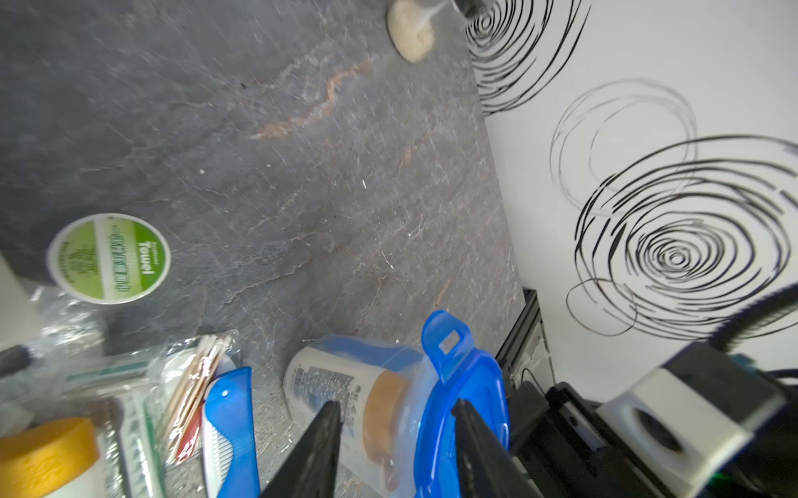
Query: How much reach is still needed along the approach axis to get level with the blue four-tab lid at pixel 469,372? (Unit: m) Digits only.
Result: 0.032
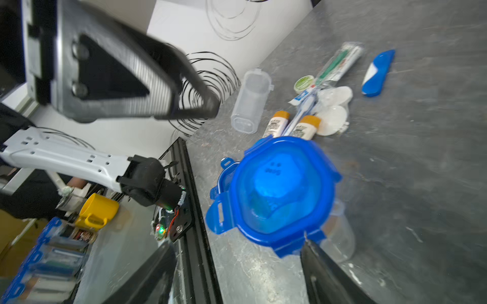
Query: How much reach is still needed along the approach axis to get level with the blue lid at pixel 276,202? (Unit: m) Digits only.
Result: 0.034
